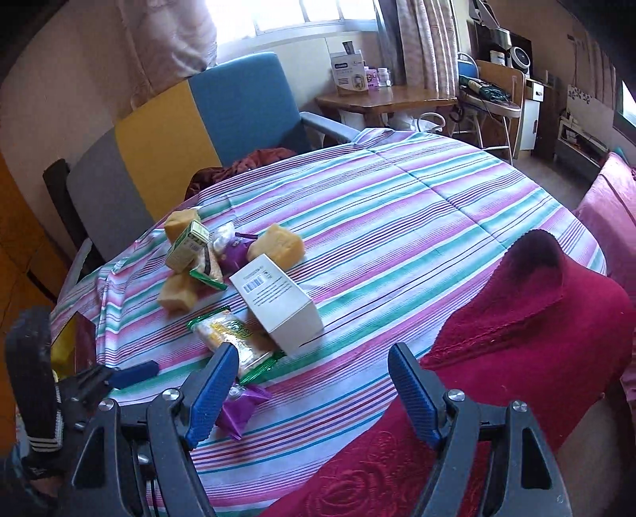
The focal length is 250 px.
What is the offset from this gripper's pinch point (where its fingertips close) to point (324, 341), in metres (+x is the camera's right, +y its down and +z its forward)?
(0.011, 0.029, 0.114)

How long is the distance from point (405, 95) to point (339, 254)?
1.01m

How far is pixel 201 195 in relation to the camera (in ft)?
1.59

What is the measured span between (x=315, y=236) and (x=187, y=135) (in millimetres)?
804

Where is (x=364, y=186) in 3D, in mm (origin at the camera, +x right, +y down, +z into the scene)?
(93, -163, 411)

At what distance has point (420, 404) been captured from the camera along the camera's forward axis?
75 millimetres

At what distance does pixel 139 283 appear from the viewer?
1.257 ft

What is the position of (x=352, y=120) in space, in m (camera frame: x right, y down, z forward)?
(0.208, -0.825, 1.081)

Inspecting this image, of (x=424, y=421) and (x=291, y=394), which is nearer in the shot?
(x=424, y=421)

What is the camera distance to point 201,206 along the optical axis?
461 millimetres

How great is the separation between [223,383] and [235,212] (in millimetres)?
409

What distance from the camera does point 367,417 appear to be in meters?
0.18

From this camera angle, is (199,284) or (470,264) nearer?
(470,264)

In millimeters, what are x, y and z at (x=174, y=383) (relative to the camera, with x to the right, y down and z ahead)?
(-168, 129, 242)

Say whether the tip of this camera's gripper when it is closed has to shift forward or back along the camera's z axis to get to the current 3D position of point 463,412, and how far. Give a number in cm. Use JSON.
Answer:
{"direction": "back", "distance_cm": 6.8}

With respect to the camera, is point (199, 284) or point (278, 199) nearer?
point (199, 284)

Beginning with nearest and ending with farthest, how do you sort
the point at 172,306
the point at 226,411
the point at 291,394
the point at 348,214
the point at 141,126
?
the point at 226,411, the point at 291,394, the point at 172,306, the point at 348,214, the point at 141,126

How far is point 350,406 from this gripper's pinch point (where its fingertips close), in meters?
0.11

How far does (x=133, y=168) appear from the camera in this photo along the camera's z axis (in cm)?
73.3

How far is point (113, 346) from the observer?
0.979 feet

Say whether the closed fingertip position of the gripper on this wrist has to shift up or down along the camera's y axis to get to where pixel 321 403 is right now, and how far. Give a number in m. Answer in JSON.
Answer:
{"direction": "down", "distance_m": 0.077}

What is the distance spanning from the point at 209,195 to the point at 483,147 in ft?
5.62

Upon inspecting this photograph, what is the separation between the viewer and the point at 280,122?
2.759 feet

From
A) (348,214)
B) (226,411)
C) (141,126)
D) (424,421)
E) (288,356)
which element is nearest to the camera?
(424,421)

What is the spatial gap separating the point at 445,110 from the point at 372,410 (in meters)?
1.66

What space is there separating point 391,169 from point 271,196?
245mm

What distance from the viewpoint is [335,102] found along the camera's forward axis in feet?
2.82
